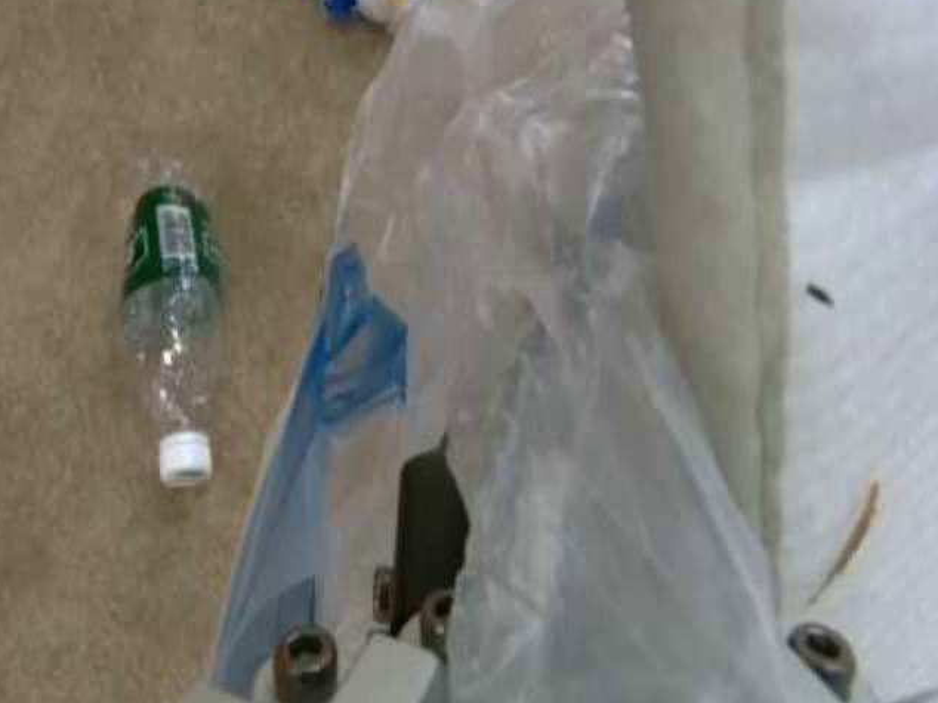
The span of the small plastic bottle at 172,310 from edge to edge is 5.2 centimetres.
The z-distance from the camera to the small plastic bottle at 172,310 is 43.5 centimetres.
